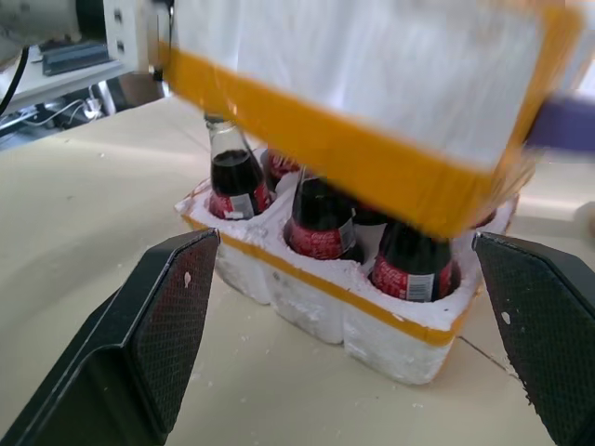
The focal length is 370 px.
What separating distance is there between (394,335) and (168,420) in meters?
0.200

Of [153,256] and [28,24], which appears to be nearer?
[153,256]

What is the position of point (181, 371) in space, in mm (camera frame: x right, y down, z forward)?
(-23, 30, 74)

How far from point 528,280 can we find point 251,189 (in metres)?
0.262

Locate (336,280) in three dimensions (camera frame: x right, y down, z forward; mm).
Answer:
(28, 39, 252)

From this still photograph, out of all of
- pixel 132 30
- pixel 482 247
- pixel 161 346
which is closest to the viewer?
pixel 161 346

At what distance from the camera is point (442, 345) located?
22.7 centimetres

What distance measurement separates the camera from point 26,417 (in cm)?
4.9

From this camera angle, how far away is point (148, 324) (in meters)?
0.061

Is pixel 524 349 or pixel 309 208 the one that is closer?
pixel 524 349

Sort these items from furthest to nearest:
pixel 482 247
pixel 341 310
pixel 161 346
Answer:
pixel 341 310 → pixel 482 247 → pixel 161 346

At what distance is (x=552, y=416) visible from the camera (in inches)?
2.66

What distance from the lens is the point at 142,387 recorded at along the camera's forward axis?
0.061m

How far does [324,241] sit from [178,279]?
0.677 ft

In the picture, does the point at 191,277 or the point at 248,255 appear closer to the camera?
the point at 191,277

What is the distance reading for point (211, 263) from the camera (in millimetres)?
96

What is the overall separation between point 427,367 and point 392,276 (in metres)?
0.072

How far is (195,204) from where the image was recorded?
342 mm

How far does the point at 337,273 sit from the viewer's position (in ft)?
0.841

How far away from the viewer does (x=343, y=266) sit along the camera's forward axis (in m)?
0.262

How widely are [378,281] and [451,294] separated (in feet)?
0.156

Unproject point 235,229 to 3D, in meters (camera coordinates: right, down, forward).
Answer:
(-0.049, 0.006, 0.305)

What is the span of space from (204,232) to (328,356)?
0.254 m
